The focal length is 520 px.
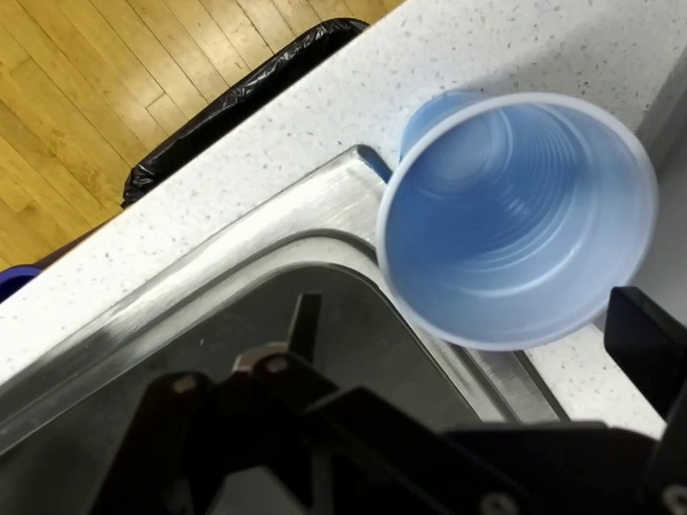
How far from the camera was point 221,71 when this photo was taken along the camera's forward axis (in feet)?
3.542

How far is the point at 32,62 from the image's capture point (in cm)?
113.3

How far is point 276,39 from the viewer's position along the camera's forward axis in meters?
1.039

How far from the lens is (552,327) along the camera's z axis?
0.672ft

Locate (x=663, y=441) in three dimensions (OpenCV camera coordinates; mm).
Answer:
(50, 29, 80)

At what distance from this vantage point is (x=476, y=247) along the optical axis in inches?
10.56

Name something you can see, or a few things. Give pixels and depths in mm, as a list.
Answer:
- black bag-lined bin (242,100): 612 mm

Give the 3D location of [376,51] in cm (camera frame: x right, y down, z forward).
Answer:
(1.7, -10.3, 26.2)

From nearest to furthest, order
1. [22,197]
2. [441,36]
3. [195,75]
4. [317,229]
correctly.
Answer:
[441,36]
[317,229]
[195,75]
[22,197]

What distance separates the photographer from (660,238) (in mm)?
293

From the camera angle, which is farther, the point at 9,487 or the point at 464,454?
the point at 9,487

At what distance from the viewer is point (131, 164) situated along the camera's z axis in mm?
1199

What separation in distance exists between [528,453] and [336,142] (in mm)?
219

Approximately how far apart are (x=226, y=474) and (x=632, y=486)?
3.23 inches

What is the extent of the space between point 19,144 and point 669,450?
4.600 feet

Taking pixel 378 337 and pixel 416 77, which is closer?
pixel 416 77

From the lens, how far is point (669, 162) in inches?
10.86

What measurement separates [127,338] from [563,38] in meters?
0.306
